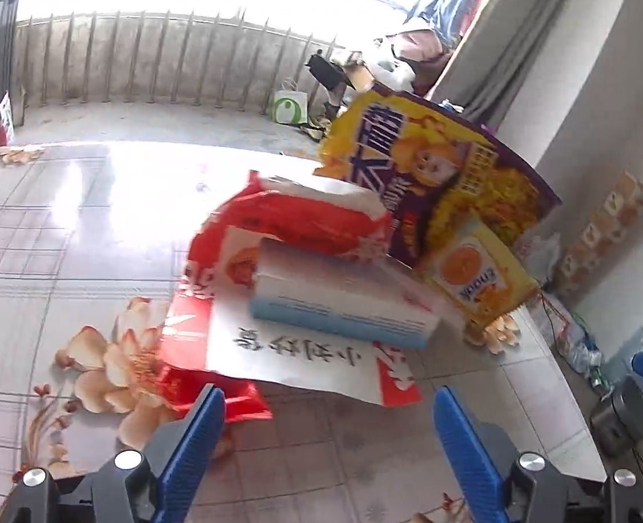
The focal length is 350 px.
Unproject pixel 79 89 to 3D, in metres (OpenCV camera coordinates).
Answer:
(-1.414, -1.072, 1.541)

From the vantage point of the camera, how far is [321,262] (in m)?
0.253

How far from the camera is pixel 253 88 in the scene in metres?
1.998

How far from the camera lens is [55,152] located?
0.331 m

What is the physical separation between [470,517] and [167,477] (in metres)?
0.210

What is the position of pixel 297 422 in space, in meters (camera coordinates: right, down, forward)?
(-0.015, 0.097, 0.197)

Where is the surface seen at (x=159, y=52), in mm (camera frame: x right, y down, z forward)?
(-916, -1232, 1612)

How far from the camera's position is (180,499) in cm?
6.5

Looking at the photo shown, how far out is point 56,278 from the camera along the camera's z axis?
0.213 m

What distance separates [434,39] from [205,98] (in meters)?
1.349

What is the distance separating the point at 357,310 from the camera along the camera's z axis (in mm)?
225

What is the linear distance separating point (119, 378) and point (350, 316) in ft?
0.500

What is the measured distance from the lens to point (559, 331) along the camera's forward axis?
1.187 meters

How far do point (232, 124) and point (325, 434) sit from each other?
1.943 meters

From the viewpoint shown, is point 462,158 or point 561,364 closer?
point 462,158

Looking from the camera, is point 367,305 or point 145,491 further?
point 367,305

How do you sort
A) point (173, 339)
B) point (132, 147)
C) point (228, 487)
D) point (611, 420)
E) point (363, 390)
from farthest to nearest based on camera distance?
1. point (611, 420)
2. point (132, 147)
3. point (363, 390)
4. point (173, 339)
5. point (228, 487)

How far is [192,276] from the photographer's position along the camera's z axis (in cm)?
25.3

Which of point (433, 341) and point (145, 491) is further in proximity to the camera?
point (433, 341)

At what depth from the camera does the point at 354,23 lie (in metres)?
1.845

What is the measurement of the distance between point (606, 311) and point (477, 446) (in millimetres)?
1852

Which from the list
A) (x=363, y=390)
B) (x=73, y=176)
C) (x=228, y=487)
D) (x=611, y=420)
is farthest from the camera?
(x=611, y=420)

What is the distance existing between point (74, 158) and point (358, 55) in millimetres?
1499
